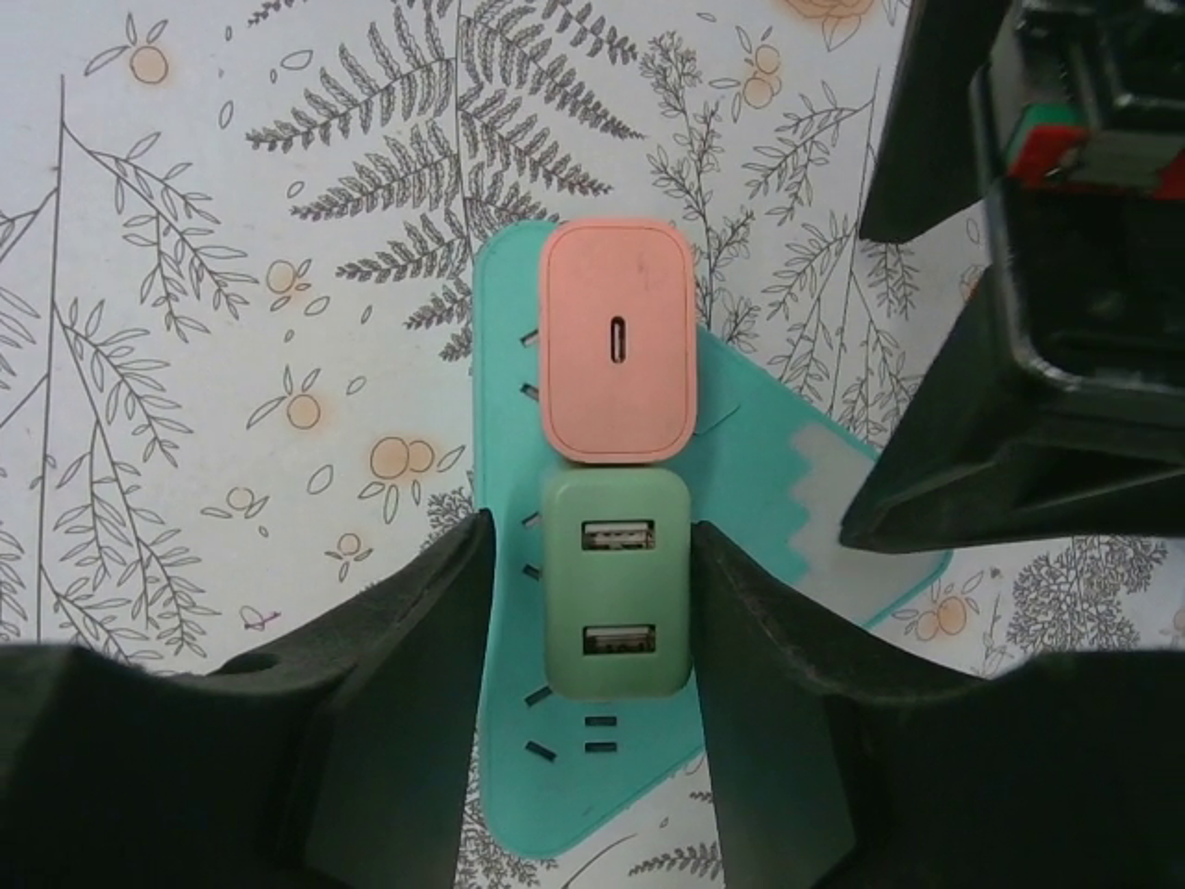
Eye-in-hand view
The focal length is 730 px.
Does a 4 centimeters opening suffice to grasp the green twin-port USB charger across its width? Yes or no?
yes
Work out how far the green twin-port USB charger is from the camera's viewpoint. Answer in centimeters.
roughly 12.5 centimeters
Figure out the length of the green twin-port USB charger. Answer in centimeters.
roughly 3.9 centimeters
